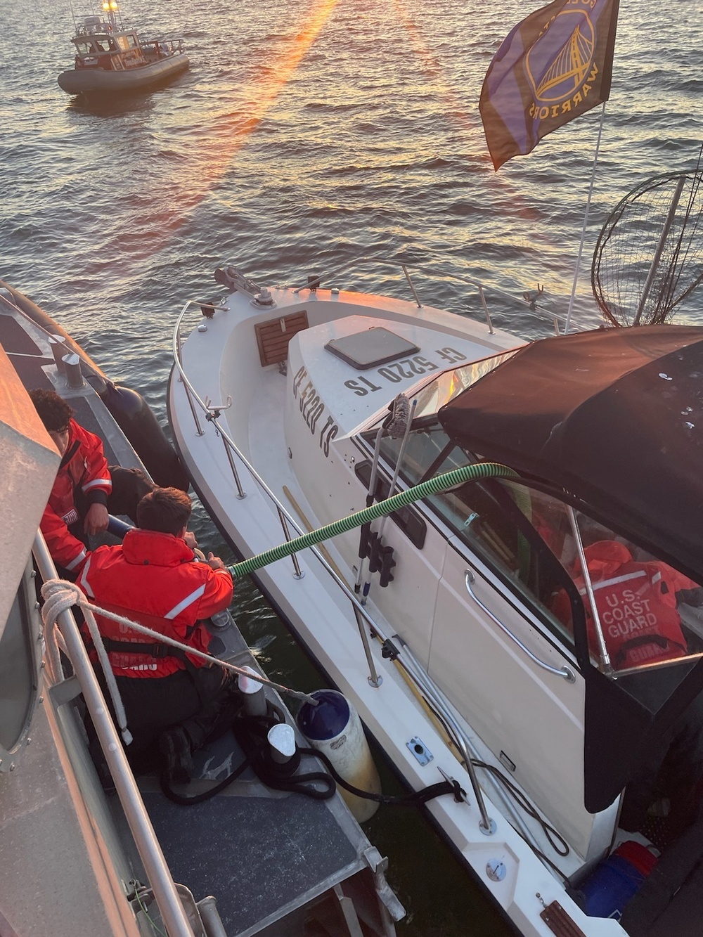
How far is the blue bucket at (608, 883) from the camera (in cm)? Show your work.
Opposite edges: (627, 860), (589, 916)
True span ≈ 29.7 cm
Apparent span = √((627 − 589)² + (916 − 860)²) = 68 px
Focal length ≈ 690 px
Depth = focal length × true span / apparent span = 690 × 29.7 / 68 = 301.4 cm
